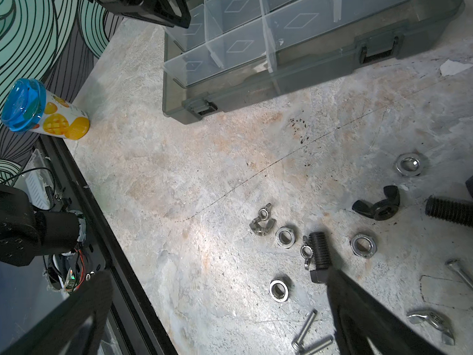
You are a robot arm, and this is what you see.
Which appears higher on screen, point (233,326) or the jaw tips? The jaw tips
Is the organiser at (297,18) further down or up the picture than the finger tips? Up
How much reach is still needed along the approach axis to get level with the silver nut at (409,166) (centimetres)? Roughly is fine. About 11 centimetres
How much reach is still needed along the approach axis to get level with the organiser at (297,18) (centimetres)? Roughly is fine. About 22 centimetres
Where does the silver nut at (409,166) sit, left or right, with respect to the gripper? Right
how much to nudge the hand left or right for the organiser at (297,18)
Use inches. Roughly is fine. Right 4 inches
